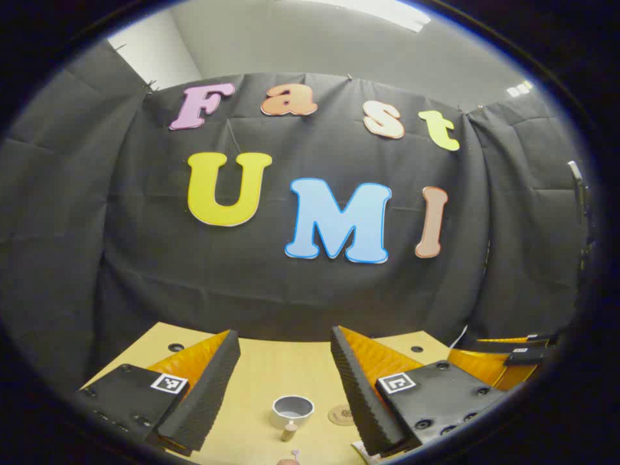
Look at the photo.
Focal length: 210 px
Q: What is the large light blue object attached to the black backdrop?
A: It is a cut-out of the letter M.
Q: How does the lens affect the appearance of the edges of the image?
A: The wide-angle lens produces a curved, distorted view with dark vignetting around the edges.
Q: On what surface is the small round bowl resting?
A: The bowl is resting on the light wooden tabletop.
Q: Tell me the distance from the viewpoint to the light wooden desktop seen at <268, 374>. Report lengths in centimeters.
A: The depth is 47.0 centimetres.
